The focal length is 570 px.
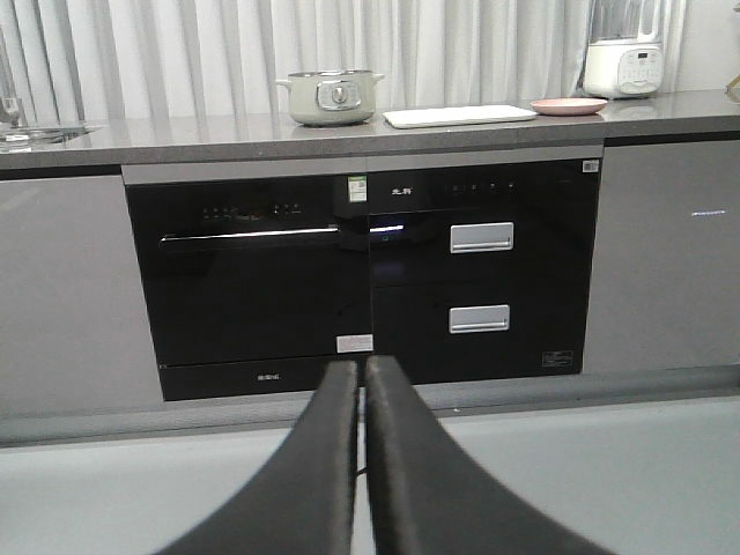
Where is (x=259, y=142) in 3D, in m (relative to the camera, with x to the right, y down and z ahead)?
(-0.230, -0.265, 1.367)

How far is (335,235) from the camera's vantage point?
1.455 m

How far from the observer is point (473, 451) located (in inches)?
59.74

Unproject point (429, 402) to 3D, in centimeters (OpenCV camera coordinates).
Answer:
(21.1, 43.0, 165.8)

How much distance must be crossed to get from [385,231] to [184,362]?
644mm

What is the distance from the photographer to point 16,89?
6.131 ft

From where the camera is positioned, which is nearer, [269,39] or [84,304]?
[84,304]

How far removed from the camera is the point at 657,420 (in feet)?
5.257

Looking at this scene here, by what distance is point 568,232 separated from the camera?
4.897 feet

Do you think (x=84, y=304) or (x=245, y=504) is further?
(x=84, y=304)

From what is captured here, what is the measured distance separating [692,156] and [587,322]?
1.627 ft

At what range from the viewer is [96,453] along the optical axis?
1.567 m

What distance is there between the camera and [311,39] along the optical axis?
1.904 m

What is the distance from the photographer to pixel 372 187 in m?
1.424

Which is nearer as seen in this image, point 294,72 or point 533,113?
point 533,113

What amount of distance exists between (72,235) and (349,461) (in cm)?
149.0

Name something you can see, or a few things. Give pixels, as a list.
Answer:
- desk (232, 139)

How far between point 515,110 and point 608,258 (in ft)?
1.539
